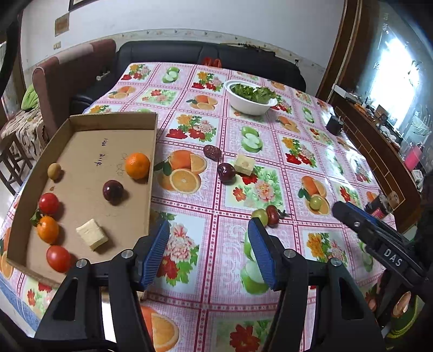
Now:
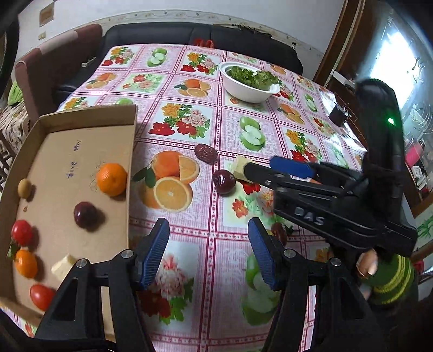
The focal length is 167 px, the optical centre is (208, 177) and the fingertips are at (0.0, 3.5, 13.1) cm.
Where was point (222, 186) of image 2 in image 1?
[224, 175]
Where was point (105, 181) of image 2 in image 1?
[133, 165]
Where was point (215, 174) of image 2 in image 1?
[219, 166]
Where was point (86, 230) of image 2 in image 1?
[111, 204]
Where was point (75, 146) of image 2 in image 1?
[103, 142]
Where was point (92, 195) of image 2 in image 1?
[119, 178]
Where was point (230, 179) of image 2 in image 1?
[231, 170]
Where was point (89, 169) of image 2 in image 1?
[116, 160]
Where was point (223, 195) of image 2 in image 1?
[226, 183]
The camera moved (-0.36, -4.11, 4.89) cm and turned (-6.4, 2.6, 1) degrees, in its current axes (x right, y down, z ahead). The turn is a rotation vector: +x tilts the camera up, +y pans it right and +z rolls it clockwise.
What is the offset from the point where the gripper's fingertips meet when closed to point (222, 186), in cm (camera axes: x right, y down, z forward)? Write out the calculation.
Same point in image 1: (224, 175)
Lens distortion: small
Without the rotation = (224, 175) rotated by (6.4, -2.6, -1) degrees = (216, 156)
Parallax in y = 156 - 186 = -30 px
Pixels from centre = 156 - 177 = -21 px
Depth = (focal length · move down - pixels from centre · move ahead) / parallax = (167 · (-4.11) - (-21) · 4.89) / (-30) = (-686.37 - (-102.69)) / (-30) = -583.68 / (-30) = 19.5 cm
Right of the camera = (x - centre x) · depth / focal length = (222 - 208) · 19.5 / 167 = 1.6 cm
Down from the camera = (y - centre y) · depth / focal length = (186 - 177) · 19.5 / 167 = 1.1 cm
From the fingertips = (right, down, depth) - fingertips = (1.6, 1.1, 19.5) - (0.0, 3.5, 13.1) = (1.6, -2.4, 6.4) cm
Is that point where the fingertips would close? no
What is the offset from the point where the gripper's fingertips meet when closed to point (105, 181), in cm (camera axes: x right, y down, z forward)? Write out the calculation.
Same point in image 1: (133, 165)
Lens distortion: significant, but it mostly cancels in the depth
Without the rotation = (133, 165) rotated by (6.4, -2.6, -1) degrees = (122, 147)
Parallax in y = 147 - 181 = -34 px
Pixels from centre = 147 - 177 = -30 px
Depth = (focal length · move down - pixels from centre · move ahead) / parallax = (167 · (-4.11) - (-30) · 4.89) / (-34) = (-686.37 - (-146.7)) / (-34) = -539.67 / (-34) = 15.9 cm
Right of the camera ≈ -11.2 cm
Down from the camera ≈ 0.5 cm
From the fingertips = (right, down, depth) - fingertips = (-11.2, 0.5, 15.9) - (0.0, 3.5, 13.1) = (-11.2, -3.0, 2.8) cm
Is that point where the fingertips would close? no
